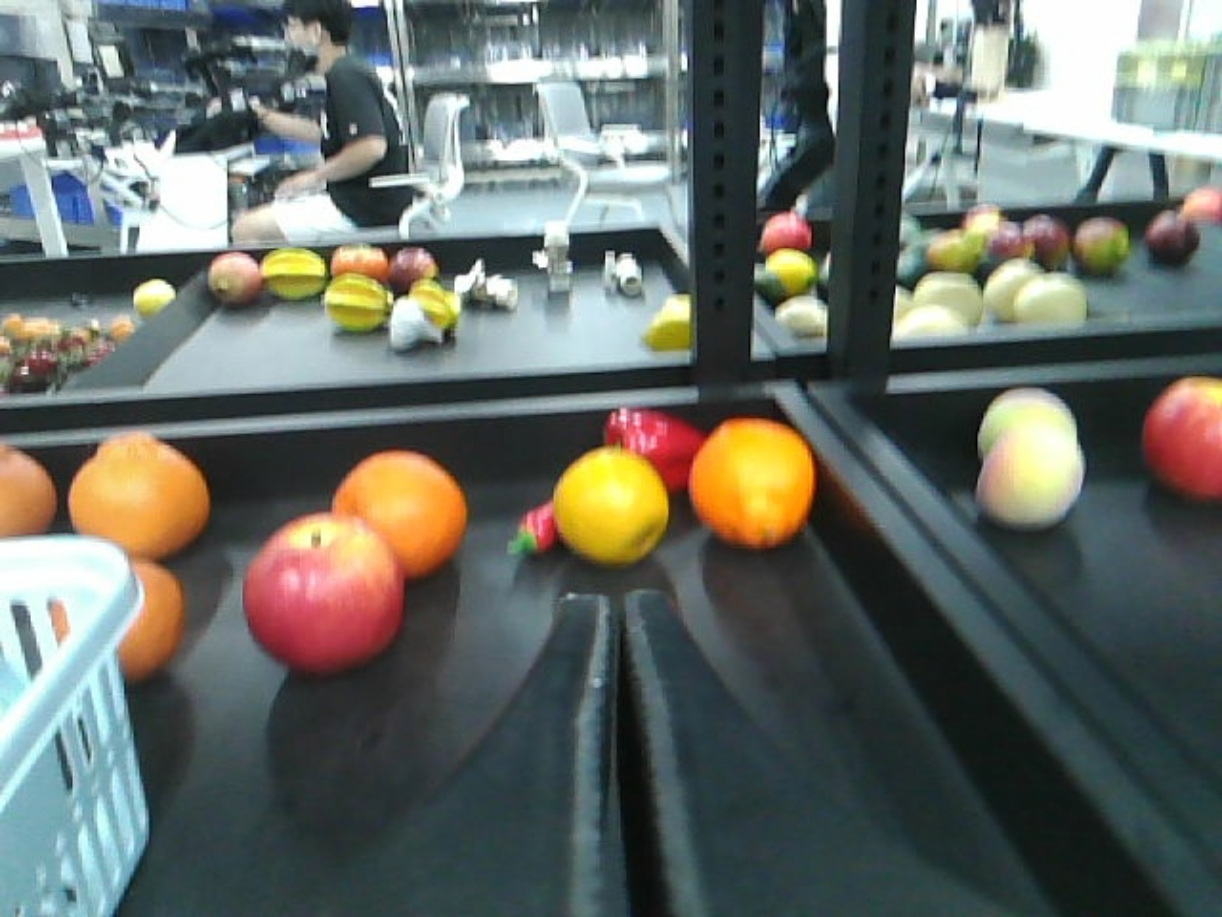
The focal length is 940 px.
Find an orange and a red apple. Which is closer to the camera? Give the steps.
Orange: at (753, 469), depth ≈ 69.3 cm
Red apple: at (325, 581), depth ≈ 56.2 cm
Depths: 56.2 < 69.3
Answer: red apple
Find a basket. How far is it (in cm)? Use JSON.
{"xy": [73, 812], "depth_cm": 39.5}
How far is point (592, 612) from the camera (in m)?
0.115
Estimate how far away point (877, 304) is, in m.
0.849
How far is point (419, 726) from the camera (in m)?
0.553
